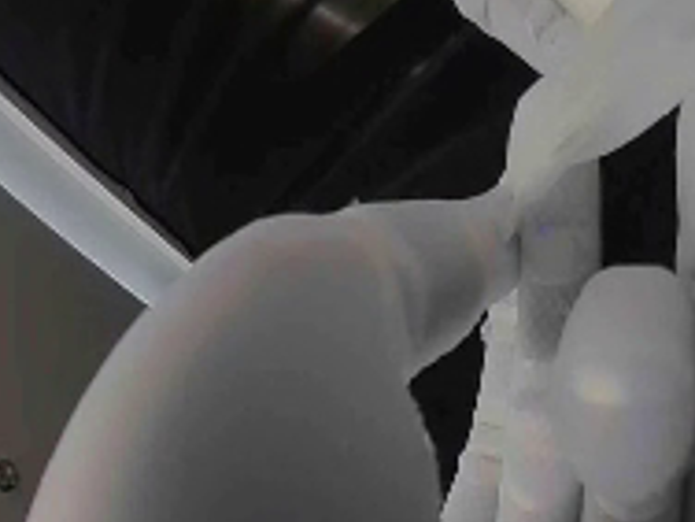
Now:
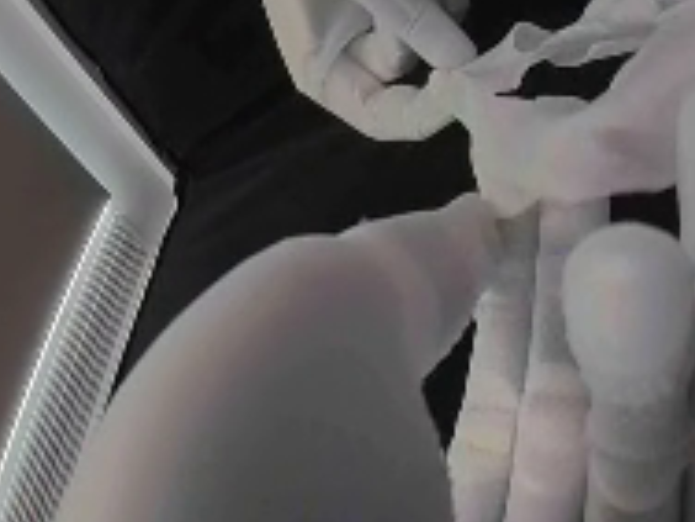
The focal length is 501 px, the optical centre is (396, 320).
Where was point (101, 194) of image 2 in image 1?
[144, 310]
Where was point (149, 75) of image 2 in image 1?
[180, 190]
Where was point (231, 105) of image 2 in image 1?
[264, 203]
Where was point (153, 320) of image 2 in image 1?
hidden
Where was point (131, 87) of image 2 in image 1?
[163, 205]
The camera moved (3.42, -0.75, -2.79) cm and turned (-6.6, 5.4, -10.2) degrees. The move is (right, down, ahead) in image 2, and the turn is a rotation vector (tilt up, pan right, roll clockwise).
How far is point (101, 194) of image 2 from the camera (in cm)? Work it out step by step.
Match in image 1: (144, 310)
Lens distortion: too large to triangulate
Depth ≈ 129.5 cm
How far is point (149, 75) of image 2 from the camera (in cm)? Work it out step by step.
Match in image 1: (180, 190)
Lens distortion: too large to triangulate
Depth ≈ 132.1 cm
